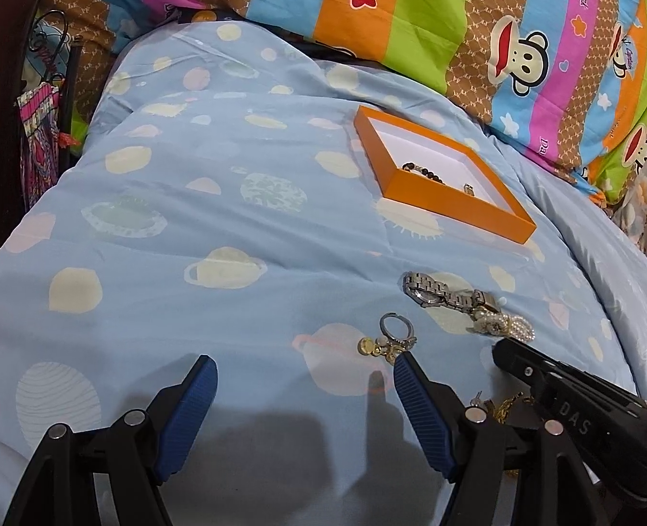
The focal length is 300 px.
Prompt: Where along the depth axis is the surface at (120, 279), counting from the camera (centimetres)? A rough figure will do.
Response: 13 centimetres

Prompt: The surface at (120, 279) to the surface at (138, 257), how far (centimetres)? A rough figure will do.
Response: 2 centimetres

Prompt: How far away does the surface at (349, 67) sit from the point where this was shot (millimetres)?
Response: 463 millimetres

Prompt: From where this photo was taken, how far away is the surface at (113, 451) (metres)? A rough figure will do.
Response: 0.05 metres

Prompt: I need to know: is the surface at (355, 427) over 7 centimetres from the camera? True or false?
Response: true

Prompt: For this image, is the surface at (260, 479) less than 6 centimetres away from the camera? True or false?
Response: false

